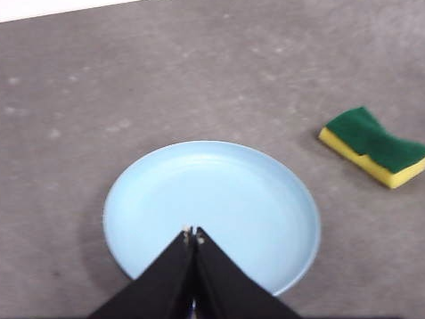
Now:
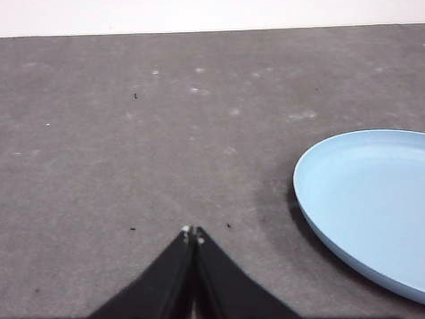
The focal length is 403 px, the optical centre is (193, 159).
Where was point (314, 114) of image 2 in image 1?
[129, 123]
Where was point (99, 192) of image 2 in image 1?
out of view
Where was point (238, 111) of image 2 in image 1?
[58, 132]
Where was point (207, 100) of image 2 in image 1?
[25, 122]
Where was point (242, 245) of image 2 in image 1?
[68, 291]
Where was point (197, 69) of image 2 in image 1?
[11, 80]
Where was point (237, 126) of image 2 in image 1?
[58, 153]
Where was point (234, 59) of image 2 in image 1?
[50, 59]
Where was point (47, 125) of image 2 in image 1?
out of view
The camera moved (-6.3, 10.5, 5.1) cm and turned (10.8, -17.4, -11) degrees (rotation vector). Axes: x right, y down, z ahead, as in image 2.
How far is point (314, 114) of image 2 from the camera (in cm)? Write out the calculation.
Same point in image 1: (129, 123)
Lens distortion: small
Corrected for the turn = (129, 123) rotated by (-10.8, 17.4, 11) degrees = (253, 200)
Disparity in y = 200 - 114 = 86 px
Pixels from centre = 200 - 159 = 41 px
Depth = (focal length · move down - pixels from centre · move ahead) / disparity = (403 · 10.5 - 41 · 5.1) / 86 = (4231.5 - 209.1) / 86 = 4022.4 / 86 = 46.8 cm
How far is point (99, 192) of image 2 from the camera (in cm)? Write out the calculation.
Same point in image 1: out of view, so can't triangulate
Depth ≈ 34.4 cm
